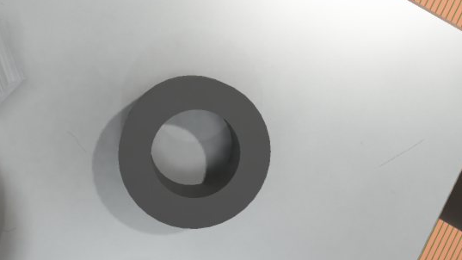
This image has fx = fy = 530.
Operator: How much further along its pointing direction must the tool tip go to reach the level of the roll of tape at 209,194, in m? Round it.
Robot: About 0.09 m, forward only.
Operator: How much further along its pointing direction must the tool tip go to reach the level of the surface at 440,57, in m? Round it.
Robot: About 0.14 m, forward only.
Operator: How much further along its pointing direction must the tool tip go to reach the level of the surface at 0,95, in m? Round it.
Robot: About 0.10 m, forward only.
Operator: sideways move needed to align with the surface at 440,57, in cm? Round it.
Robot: Estimate: 8 cm right.
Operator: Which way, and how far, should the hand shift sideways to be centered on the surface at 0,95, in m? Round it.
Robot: Probably 0.09 m left.
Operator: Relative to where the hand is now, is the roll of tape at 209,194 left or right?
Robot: Left, as far as I can tell.
